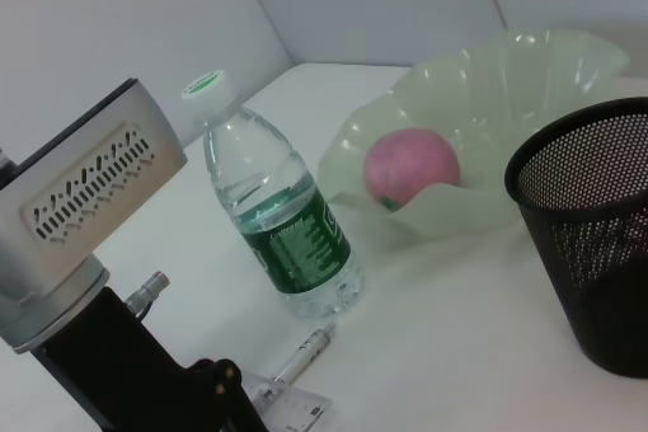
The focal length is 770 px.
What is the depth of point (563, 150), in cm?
37.0
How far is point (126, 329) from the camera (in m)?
0.346
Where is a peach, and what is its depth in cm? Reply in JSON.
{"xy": [413, 163], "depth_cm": 53.2}
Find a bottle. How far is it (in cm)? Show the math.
Position in the image: (283, 217)
Edge pixels: (199, 77), (339, 312)
Apparent size = sqrt((339 - 199)^2 + (312 - 77)^2) = 274 px
Physical size ≈ 18.3 cm
Distance from the camera = focal length * physical size / apparent size = 770 * 18.3 / 274 = 51.4 cm
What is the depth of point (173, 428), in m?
0.356
